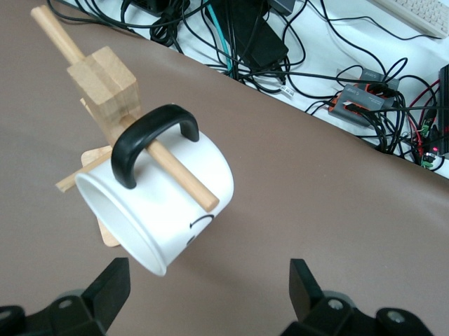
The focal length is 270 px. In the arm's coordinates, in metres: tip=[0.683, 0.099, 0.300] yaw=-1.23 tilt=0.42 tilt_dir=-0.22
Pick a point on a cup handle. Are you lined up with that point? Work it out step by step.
Cup handle: at (158, 120)
Going straight down, the gripper lands at: (179, 255)
Error right in the image: about -0.034 m
Error up in the image: about 0.089 m
Image right, in the arm's axes = (cos(yaw), sin(yaw)) = (cos(-1.23), sin(-1.23)) = (0.334, -0.942)
Image up, in the arm's axes = (-sin(yaw), cos(yaw)) = (0.942, 0.334)
Move = error right * image right + error up * image up = -0.034 * (0.334, -0.942) + 0.089 * (0.942, 0.334) = (0.072, 0.062) m
Target = tip + move = (0.683, 0.099) + (0.072, 0.062) = (0.755, 0.161) m
Distance to move = sqrt(0.072^2 + 0.062^2) = 0.095 m
Lined up (within 0.02 m)? 0.095 >= 0.02, so no
